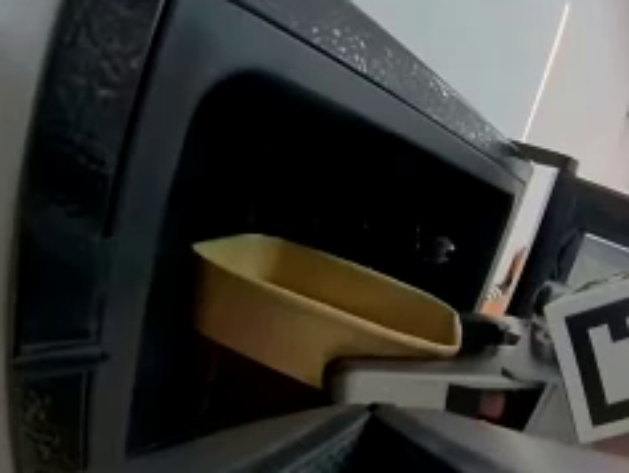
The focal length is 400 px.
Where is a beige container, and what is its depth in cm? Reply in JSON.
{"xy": [285, 304], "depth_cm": 20.2}
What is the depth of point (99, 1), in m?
0.065
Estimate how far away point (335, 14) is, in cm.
11.5
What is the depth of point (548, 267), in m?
0.325
